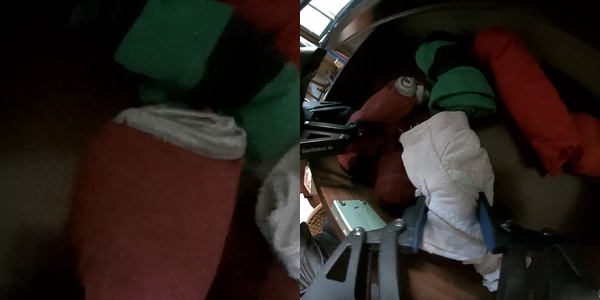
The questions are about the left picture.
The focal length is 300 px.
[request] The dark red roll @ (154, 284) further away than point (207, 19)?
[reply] no
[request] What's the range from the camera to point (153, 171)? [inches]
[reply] 3.7 in
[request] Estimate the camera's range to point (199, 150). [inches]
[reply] 3.8 in
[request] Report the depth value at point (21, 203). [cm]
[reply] 10.8 cm
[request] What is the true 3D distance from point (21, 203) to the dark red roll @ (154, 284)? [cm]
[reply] 6.1 cm
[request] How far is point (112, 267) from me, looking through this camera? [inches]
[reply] 3.3 in
